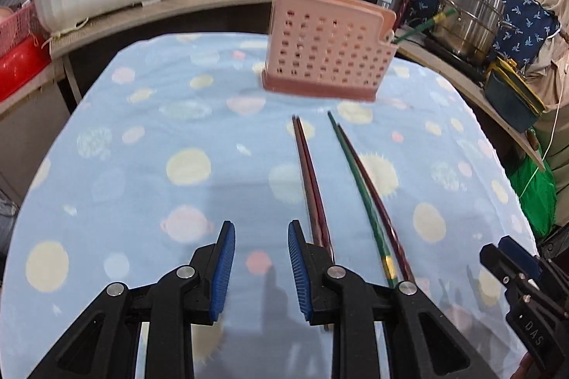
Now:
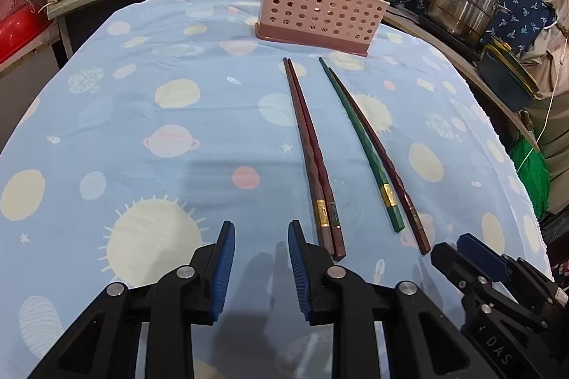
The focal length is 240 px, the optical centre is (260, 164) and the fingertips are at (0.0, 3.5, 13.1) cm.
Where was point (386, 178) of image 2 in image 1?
[388, 249]
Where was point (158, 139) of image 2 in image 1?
[175, 222]
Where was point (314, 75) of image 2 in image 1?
[322, 136]
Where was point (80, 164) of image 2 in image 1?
[100, 242]
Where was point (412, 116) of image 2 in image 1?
[418, 170]
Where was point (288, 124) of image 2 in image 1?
[297, 200]
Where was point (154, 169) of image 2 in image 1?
[172, 253]
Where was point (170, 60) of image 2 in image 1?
[178, 123]
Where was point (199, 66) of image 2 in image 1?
[208, 131]
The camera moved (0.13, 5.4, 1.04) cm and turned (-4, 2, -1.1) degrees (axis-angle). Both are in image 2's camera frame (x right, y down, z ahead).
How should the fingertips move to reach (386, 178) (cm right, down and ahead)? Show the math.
Same point in image 1: (388, 249)
Lens distortion: too large to triangulate
Estimated depth ≈ 18.2 cm
Right of the camera ≈ 10.6 cm
Down from the camera ≈ 1.2 cm
Offset = (right, down, depth) − fingertips = (10.6, 1.2, 18.2) − (0.0, 3.5, 13.1) = (10.6, -2.3, 5.1) cm
If I closed now, would that point be between the fingertips? no
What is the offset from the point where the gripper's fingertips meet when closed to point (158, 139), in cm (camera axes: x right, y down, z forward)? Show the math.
Same point in image 1: (175, 222)
Lens distortion: too large to triangulate
Estimated depth ≈ 18.1 cm
Right of the camera ≈ -8.3 cm
Down from the camera ≈ -2.0 cm
Offset = (right, down, depth) − fingertips = (-8.3, -2.0, 18.1) − (0.0, 3.5, 13.1) = (-8.3, -5.5, 5.0) cm
If I closed now, would that point be between the fingertips? no
